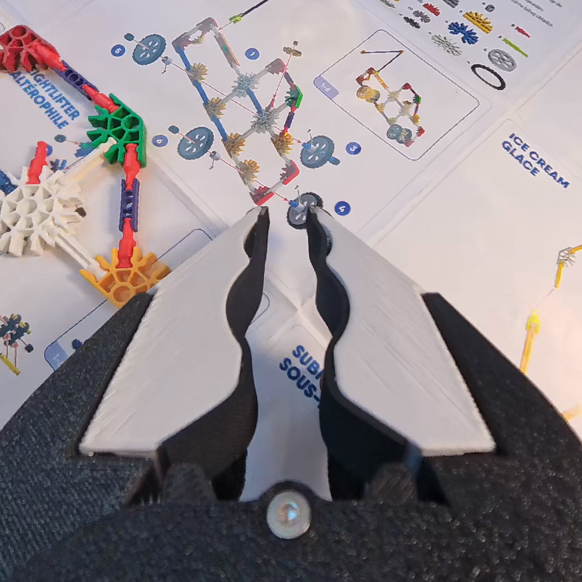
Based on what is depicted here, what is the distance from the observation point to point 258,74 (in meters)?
0.187

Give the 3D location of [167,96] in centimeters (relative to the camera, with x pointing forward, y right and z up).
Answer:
(18.1, -5.8, 9.2)

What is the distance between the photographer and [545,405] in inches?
2.83

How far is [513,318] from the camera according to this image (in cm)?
16.3

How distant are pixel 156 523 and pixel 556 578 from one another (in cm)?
4.8

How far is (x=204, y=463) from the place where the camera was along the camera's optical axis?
0.072 m

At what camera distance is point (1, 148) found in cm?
17.0

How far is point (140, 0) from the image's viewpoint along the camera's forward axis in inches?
7.64

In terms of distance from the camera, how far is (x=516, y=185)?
0.585 feet

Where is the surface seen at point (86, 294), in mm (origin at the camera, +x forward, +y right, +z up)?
(157, -79, 0)

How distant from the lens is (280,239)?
16.7 centimetres

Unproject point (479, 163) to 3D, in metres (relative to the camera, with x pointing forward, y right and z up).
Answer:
(0.181, 0.087, 0.060)

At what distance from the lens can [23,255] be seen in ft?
0.523

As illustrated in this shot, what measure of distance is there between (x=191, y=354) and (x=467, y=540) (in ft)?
0.174

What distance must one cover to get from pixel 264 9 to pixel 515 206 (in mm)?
159
